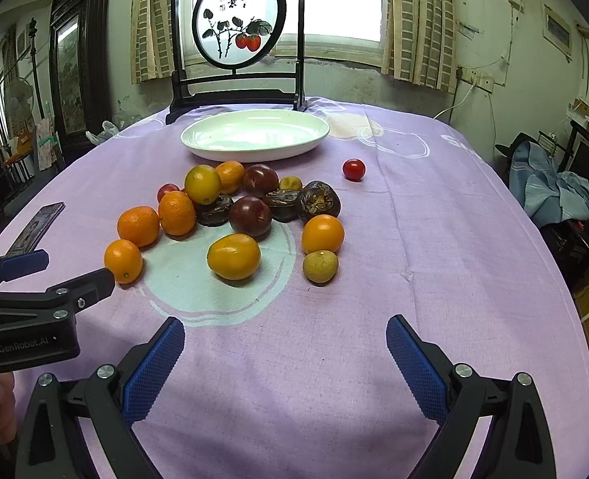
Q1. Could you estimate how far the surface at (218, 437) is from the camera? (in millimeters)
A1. The surface at (218, 437) has a depth from the camera of 108 millimeters.

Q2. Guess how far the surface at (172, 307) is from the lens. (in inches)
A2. The distance between the lens and the surface at (172, 307) is 6.8 inches.

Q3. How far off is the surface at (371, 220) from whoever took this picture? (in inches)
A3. In this image, the depth of the surface at (371, 220) is roughly 10.4 inches.

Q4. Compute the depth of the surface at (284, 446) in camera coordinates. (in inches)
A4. Looking through the camera, the surface at (284, 446) is about 4.2 inches away.

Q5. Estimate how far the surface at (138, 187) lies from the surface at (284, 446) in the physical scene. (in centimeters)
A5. As the crow flies, the surface at (284, 446) to the surface at (138, 187) is 36.0 centimeters.

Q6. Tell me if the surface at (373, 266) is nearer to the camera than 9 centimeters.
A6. No

